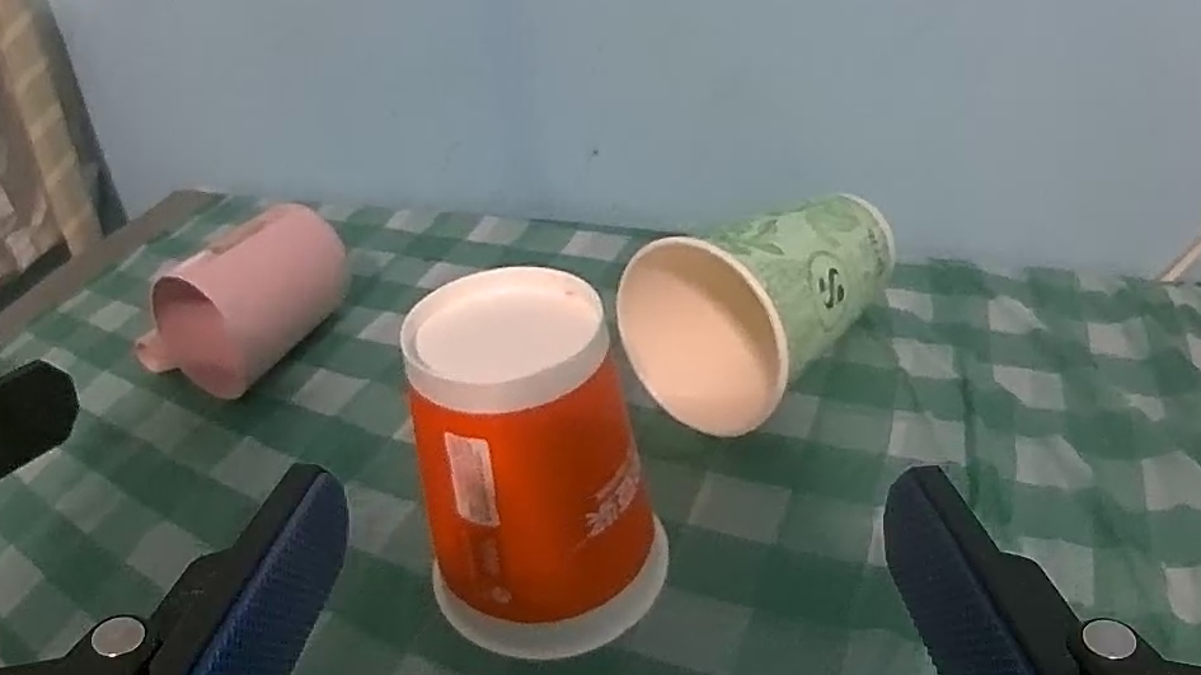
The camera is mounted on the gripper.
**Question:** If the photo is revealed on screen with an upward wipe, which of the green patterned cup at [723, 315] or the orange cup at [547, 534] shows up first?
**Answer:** the orange cup

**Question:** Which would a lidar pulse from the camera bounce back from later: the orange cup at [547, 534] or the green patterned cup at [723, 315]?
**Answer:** the green patterned cup

